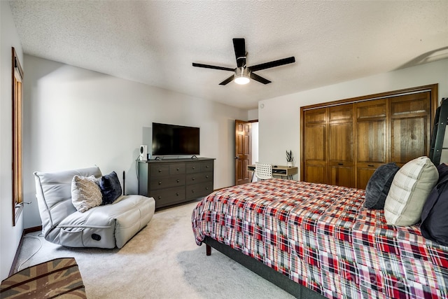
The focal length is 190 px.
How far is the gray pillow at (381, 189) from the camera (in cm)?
154.7
